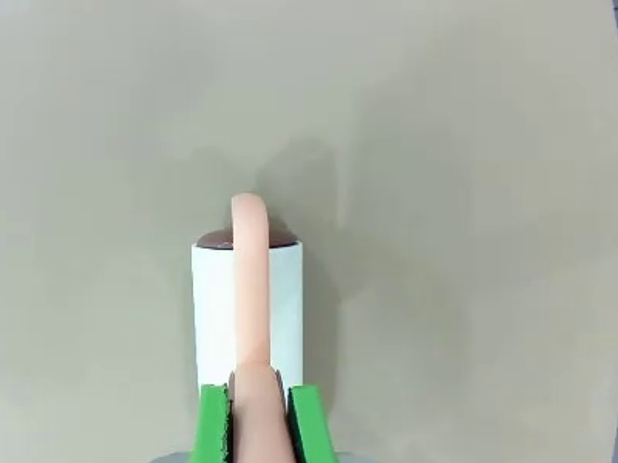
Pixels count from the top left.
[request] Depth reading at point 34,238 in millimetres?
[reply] 267 mm.
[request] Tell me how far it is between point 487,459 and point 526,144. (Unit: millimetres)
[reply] 144 mm.
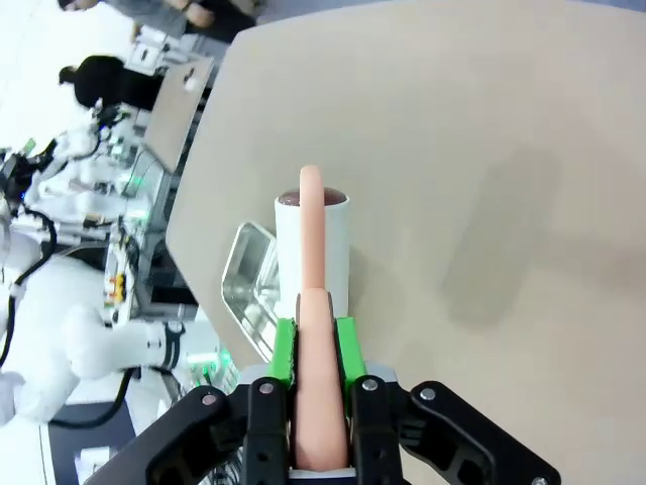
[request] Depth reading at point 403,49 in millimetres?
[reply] 386 mm.
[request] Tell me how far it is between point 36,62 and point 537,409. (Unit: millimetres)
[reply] 4861 mm.
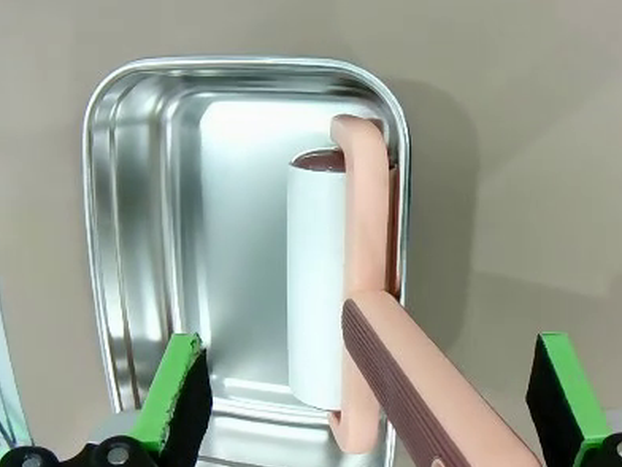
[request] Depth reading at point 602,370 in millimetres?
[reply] 247 mm.
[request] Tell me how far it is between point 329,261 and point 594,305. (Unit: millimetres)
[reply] 130 mm.
